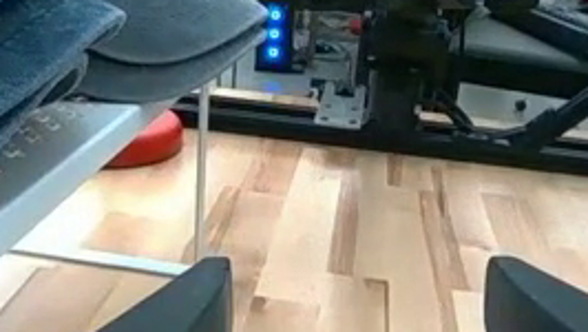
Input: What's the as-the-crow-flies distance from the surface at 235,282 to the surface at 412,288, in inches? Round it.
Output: about 4 inches
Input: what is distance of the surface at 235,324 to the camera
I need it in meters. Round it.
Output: about 0.36 meters
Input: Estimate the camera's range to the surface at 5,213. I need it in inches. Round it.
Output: about 8 inches
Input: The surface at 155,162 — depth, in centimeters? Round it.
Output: about 52 centimeters
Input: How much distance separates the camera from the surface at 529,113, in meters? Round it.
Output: about 0.68 meters
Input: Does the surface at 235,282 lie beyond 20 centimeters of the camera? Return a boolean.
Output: true
